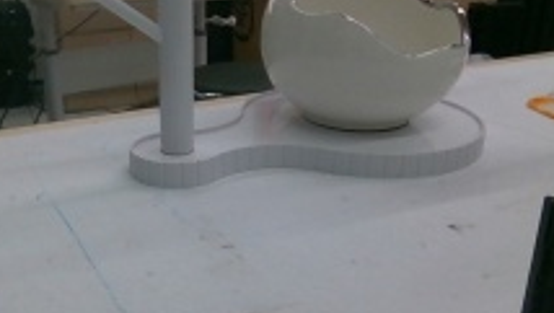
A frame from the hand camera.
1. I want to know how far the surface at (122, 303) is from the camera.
21.8 centimetres
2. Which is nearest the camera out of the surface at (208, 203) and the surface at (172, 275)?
The surface at (172, 275)
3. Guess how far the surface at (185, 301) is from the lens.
22.2 centimetres
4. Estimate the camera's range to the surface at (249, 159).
35.3 centimetres
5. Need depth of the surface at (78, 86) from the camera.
186.9 centimetres
